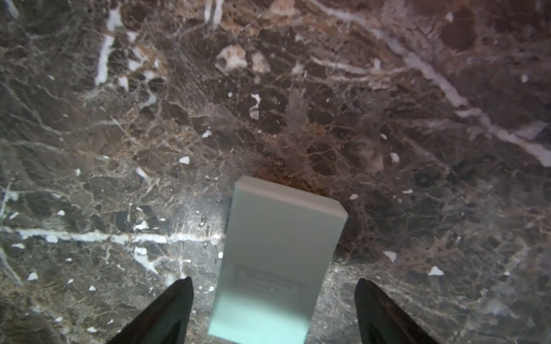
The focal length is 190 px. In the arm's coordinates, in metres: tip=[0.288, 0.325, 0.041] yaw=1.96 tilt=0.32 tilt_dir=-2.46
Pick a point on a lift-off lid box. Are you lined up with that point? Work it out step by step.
Lift-off lid box: at (279, 244)
Spot straight below the gripper: (273, 287)
Gap right in the picture ≈ 0.003 m
Gap up in the picture ≈ 0.023 m
Picture right, in the arm's axes = (cos(yaw), sin(yaw)) = (cos(1.96), sin(1.96)) = (-0.379, 0.925)
Picture up, in the arm's axes = (-sin(yaw), cos(yaw)) = (-0.925, -0.379)
Move = gap right × picture right + gap up × picture up = 0.003 × (-0.379, 0.925) + 0.023 × (-0.925, -0.379) = (-0.022, -0.006) m
Target = tip + move = (0.288, 0.325) + (-0.022, -0.006) = (0.266, 0.319) m
Length of the move = √((-0.022)² + (-0.006)²) = 0.023 m
Lined up (within 0.02 m)? 0.023 ≥ 0.02, so no
